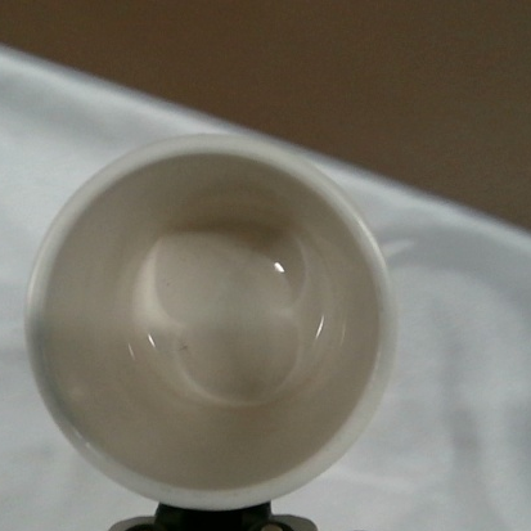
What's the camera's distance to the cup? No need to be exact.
19cm.

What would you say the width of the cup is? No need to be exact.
9cm.

